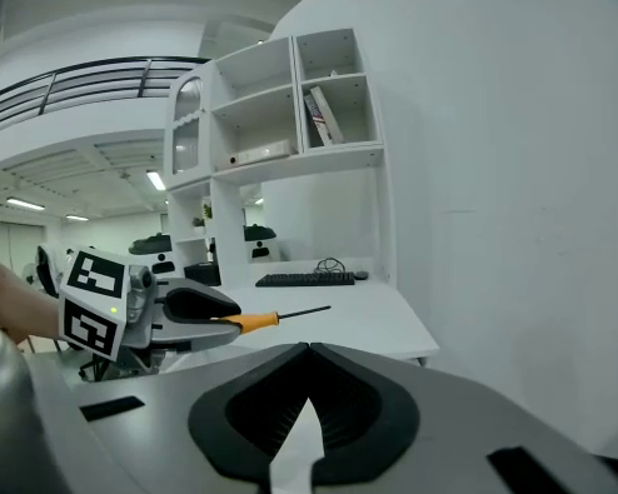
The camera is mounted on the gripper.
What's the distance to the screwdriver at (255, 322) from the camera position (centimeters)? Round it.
23 cm
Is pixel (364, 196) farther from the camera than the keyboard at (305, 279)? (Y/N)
Y
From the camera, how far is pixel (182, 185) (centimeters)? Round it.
76 cm
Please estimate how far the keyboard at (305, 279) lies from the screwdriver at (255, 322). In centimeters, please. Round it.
58 cm
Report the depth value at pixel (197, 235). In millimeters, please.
824 mm
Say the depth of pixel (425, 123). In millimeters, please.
648 mm
